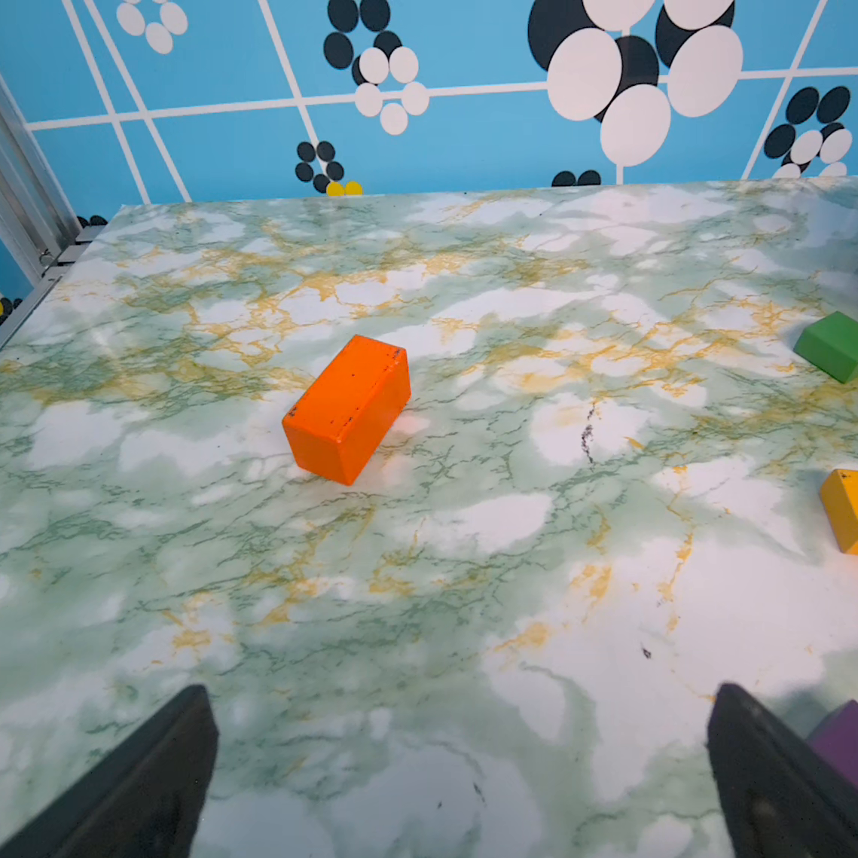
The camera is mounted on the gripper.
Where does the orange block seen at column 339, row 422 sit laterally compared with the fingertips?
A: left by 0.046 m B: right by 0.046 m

A

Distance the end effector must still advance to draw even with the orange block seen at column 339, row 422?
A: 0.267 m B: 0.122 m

B

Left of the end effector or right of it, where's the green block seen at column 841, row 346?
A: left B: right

B

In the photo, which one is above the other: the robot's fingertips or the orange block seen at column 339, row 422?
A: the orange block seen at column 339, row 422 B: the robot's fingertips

A

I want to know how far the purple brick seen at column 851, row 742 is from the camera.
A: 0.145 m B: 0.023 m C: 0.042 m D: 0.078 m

A

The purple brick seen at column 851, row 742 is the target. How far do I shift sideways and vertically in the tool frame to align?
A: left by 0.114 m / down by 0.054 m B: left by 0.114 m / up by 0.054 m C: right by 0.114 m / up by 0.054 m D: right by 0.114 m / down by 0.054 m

D

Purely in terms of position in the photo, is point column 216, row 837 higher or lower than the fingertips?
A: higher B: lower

B

